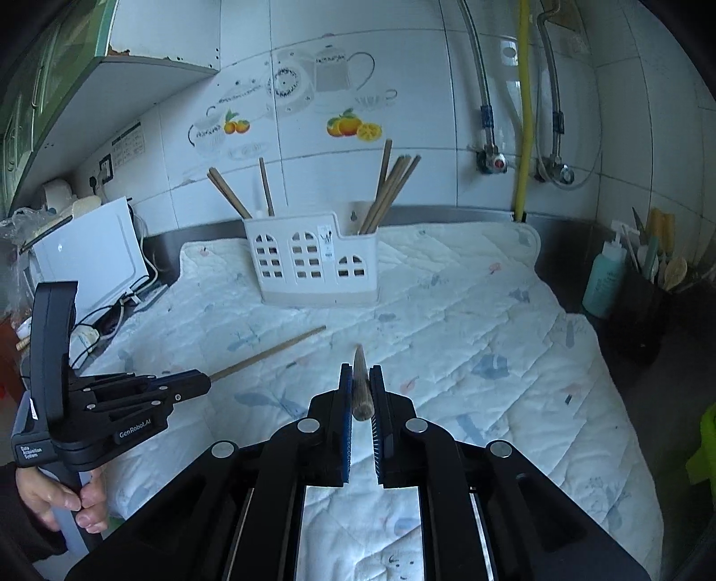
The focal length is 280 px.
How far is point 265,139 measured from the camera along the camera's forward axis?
1.490 ft

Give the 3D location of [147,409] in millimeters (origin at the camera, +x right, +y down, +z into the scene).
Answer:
(-131, 66, 126)

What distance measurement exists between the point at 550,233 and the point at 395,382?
0.428m

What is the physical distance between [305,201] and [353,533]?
531 mm

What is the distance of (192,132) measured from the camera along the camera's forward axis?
1.490 feet

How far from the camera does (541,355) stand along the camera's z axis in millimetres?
267

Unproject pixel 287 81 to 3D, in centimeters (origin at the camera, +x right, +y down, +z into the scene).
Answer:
(-13.2, -42.4, 38.4)

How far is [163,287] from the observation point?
50.8 cm

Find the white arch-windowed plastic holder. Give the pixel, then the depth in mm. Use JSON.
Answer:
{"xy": [313, 264], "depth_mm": 383}

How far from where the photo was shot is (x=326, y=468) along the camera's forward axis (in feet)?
0.210

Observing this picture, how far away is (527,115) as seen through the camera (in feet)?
1.039

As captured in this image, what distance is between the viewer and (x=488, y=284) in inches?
16.89

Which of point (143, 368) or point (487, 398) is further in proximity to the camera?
point (143, 368)

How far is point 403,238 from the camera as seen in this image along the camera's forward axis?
485 mm

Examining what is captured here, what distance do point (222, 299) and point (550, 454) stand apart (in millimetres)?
522

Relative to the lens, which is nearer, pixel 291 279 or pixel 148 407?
pixel 148 407

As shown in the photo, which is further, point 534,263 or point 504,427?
point 534,263

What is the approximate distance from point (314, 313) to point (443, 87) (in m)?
0.450
